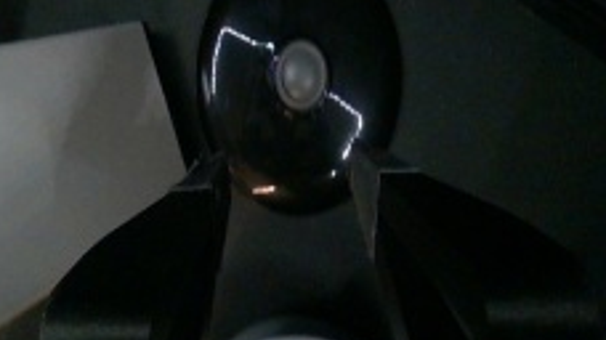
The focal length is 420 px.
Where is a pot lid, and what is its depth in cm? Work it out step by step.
Location: (299, 73)
Edges: (200, 75), (400, 75)
Size in pixels = 400 − 200 = 200 px
Physical size ≈ 12.0 cm
Distance = focal length × physical size / size in pixels = 420 × 12.0 / 200 = 25.2 cm
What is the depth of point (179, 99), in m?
0.263
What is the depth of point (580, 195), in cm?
24.8
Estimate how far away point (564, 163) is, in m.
0.249
